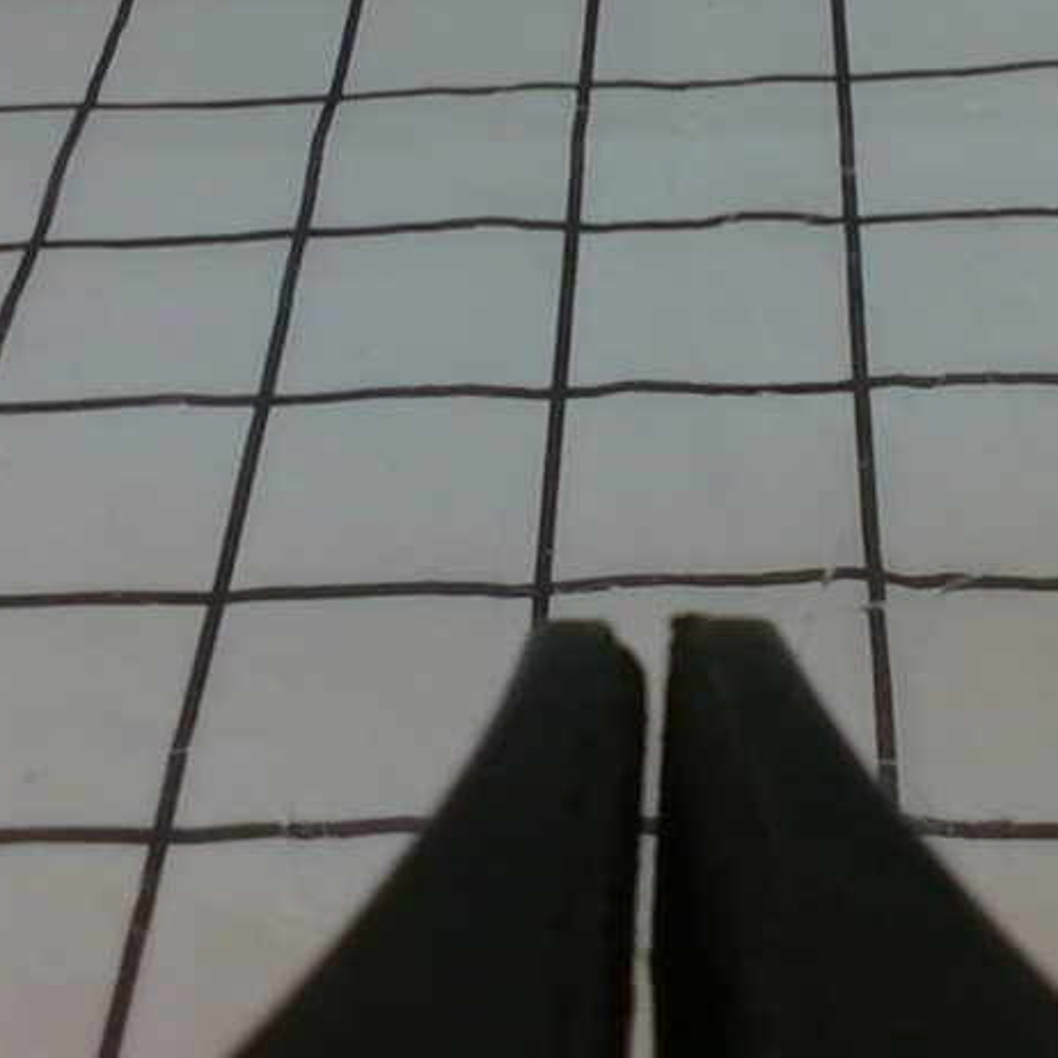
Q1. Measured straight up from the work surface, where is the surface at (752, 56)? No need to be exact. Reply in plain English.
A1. It's 0 millimetres up.

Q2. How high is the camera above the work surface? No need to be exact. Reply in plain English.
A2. The camera is at 230 millimetres.

